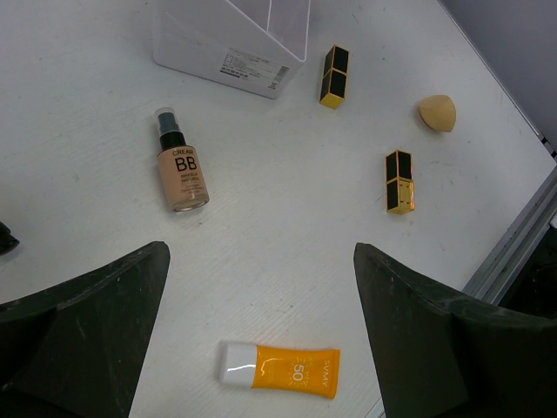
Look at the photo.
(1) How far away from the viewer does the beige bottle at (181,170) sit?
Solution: 0.299 m
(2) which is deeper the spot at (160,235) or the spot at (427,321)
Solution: the spot at (160,235)
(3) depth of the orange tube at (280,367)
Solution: 0.302 m
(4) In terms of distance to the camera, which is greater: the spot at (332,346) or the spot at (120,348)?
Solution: the spot at (332,346)
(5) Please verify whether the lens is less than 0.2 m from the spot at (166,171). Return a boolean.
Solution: false
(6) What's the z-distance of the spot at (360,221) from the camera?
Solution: 0.394 m
